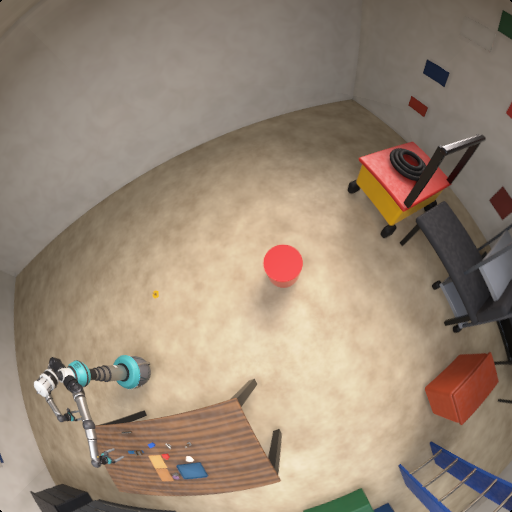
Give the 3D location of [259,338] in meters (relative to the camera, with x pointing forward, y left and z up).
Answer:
(2.028, -0.034, -0.810)

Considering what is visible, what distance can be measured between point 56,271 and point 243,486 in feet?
13.992

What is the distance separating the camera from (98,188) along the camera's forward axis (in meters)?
2.953

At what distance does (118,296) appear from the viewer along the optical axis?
7.927ft

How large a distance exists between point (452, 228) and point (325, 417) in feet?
7.480

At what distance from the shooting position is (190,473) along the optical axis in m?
0.897

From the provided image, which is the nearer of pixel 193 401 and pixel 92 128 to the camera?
pixel 193 401

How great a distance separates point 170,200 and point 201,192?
1.575 feet

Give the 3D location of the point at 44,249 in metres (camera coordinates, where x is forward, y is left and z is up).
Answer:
(3.102, 4.565, 0.140)

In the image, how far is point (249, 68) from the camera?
2.346 m

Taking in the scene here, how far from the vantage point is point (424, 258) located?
2.049 metres

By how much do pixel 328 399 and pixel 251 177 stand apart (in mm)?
2785

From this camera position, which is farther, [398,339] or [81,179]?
[81,179]

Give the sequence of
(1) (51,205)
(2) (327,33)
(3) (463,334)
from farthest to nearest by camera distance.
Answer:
1. (1) (51,205)
2. (2) (327,33)
3. (3) (463,334)

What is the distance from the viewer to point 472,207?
2036 millimetres

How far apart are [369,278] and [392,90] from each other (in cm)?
320.3

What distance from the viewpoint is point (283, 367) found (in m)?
1.888

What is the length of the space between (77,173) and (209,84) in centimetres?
248.0

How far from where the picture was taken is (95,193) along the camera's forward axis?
2.994 meters

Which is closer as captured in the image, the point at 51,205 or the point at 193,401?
the point at 193,401

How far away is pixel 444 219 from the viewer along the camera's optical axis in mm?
1614

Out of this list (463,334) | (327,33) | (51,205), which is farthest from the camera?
(51,205)

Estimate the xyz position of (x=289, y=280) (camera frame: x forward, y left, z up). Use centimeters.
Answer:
(190.3, -29.7, -21.7)
